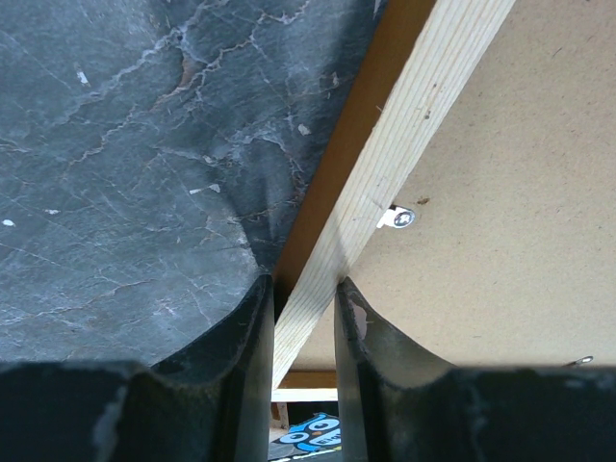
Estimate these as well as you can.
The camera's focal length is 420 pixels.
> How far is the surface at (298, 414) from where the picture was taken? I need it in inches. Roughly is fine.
9 in
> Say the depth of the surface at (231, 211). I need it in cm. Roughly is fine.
13 cm
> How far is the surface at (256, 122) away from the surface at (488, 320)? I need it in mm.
152 mm
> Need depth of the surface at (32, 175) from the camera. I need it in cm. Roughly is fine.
11 cm
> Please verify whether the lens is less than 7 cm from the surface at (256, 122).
no
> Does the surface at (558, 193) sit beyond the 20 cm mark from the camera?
no
